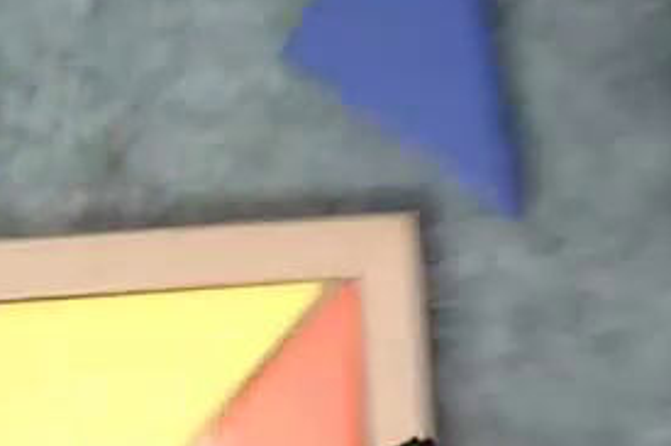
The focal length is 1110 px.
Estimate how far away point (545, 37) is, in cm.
18.9
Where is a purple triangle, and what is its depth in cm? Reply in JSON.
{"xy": [396, 37], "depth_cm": 18.0}
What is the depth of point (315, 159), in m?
0.193
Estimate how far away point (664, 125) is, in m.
0.190
